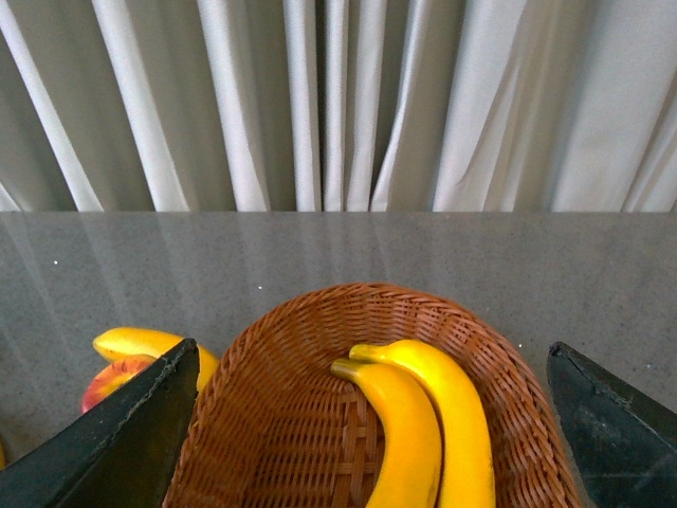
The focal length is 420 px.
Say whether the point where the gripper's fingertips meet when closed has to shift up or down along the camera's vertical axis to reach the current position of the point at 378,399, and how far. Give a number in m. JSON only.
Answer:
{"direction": "down", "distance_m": 0.085}

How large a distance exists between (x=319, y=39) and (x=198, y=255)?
33.1 centimetres

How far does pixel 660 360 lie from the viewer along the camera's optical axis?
40.4cm

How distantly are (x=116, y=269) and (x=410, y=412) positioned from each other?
0.44 m

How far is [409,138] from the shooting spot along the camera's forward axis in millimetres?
612

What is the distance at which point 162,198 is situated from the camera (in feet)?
2.24

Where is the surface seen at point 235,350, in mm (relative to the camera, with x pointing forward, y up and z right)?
(337, -74, -83)

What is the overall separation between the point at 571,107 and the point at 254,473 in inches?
23.51

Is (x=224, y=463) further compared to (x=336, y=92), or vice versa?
(x=336, y=92)

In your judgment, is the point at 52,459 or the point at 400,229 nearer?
the point at 52,459

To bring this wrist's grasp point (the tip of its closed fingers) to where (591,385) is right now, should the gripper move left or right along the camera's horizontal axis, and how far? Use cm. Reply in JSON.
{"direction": "right", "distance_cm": 4.3}

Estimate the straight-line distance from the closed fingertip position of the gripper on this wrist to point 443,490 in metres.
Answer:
0.20

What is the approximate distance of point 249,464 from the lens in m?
0.31

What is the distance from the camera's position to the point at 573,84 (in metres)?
0.56

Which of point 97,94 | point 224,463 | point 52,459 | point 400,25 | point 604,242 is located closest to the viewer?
point 52,459

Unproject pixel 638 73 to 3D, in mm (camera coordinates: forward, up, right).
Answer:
(524, 233, 377)

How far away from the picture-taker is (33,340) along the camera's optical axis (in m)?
0.44

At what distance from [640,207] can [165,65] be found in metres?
0.74

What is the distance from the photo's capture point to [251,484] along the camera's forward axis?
0.990ft

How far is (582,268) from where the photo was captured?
53.8cm

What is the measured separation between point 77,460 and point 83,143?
70.5 cm

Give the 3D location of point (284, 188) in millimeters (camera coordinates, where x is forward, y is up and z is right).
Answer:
(691, 115, -89)

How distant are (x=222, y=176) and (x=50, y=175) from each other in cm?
28.6

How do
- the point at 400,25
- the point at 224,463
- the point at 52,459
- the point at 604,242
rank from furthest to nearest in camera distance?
1. the point at 604,242
2. the point at 400,25
3. the point at 224,463
4. the point at 52,459

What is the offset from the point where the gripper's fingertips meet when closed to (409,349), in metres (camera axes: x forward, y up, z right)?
(0.253, -0.054, 0.052)

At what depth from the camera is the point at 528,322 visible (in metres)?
0.45
